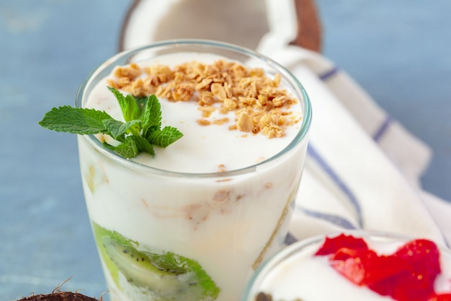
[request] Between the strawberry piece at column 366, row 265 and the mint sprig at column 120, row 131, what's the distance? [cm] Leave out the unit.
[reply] 9.0
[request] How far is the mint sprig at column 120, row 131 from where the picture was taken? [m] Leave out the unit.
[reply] 0.330
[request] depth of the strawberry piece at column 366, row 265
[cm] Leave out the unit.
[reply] 31.8
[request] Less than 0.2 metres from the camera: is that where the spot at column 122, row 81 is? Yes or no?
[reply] no
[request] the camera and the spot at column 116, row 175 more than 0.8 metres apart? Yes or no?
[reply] no
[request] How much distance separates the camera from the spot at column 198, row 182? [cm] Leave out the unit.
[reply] 32.5
